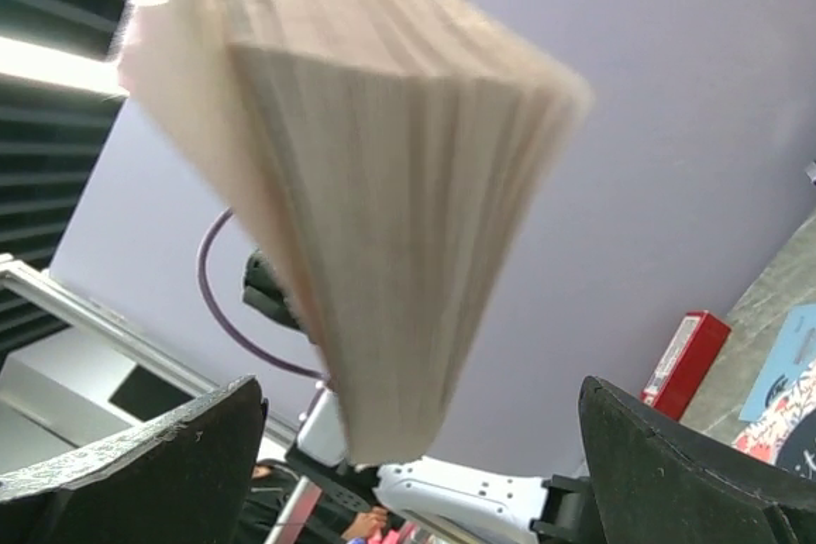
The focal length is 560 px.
(1) What is the separation between the fingertips and the page block at <374, 198> in inches?
Solution: 2.6 in
